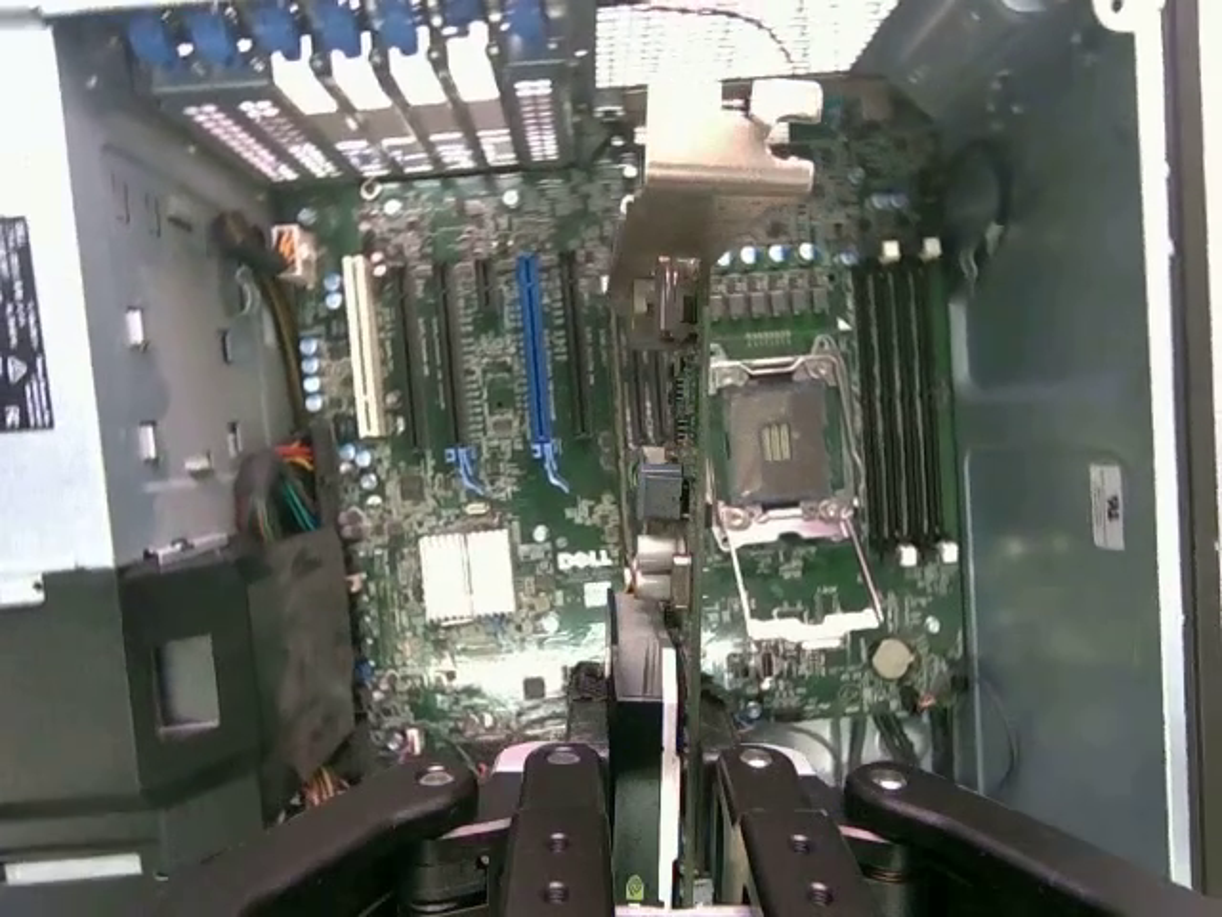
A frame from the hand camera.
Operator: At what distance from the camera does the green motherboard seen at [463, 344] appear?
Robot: 370 mm
